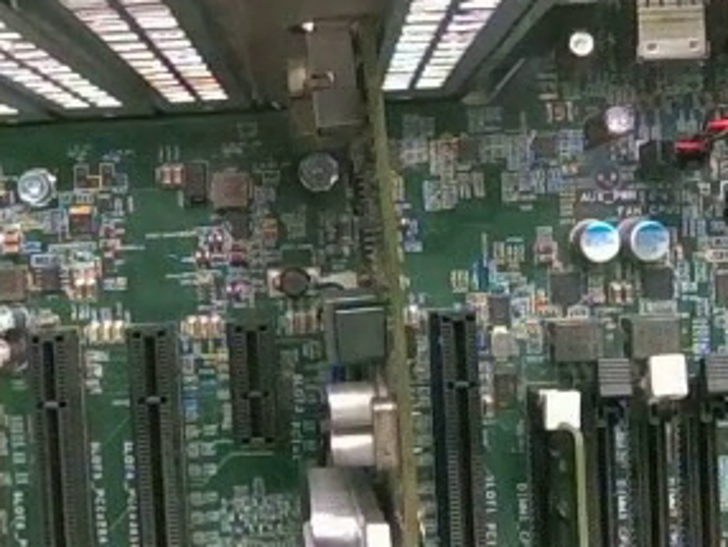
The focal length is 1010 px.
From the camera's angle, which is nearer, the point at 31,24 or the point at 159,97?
the point at 31,24

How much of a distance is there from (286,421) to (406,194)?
5.3 cm

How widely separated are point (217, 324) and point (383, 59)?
74 mm

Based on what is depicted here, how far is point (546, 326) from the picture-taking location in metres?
0.210

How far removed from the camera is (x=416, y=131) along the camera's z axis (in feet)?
0.685

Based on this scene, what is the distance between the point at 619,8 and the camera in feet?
0.663

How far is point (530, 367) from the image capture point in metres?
0.210

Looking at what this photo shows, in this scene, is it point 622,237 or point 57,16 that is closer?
point 57,16

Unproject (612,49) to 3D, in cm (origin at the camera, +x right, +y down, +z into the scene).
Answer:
(5.0, -4.6, 20.7)

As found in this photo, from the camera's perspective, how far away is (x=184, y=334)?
208 millimetres

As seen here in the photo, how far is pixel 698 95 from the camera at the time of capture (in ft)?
0.687

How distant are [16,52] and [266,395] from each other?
0.092m

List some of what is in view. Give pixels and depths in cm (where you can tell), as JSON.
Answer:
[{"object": "green motherboard", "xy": [123, 253], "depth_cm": 20.7}, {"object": "gpu", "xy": [360, 533]}]

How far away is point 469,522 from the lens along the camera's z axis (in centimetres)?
20.7

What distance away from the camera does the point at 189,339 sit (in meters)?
0.208

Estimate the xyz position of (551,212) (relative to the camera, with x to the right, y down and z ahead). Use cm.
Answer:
(3.8, -1.3, 21.0)

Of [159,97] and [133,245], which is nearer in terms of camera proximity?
[159,97]

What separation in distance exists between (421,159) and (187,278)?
0.179 ft
